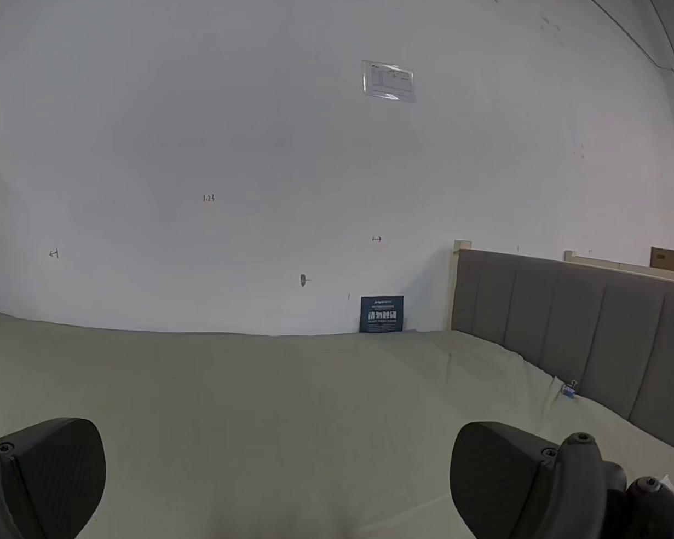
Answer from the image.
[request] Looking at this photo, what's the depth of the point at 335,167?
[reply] It's 1085 millimetres away.
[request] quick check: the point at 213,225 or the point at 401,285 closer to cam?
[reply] the point at 213,225
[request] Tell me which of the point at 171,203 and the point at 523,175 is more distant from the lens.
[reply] That would be the point at 523,175.
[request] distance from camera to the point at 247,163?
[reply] The depth is 1003 millimetres.
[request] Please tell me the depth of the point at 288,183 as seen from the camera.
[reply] Roughly 1048 millimetres.
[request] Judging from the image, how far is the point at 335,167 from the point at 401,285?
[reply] Estimated: 506 millimetres.
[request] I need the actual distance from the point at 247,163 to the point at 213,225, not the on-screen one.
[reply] It comes to 249 millimetres.
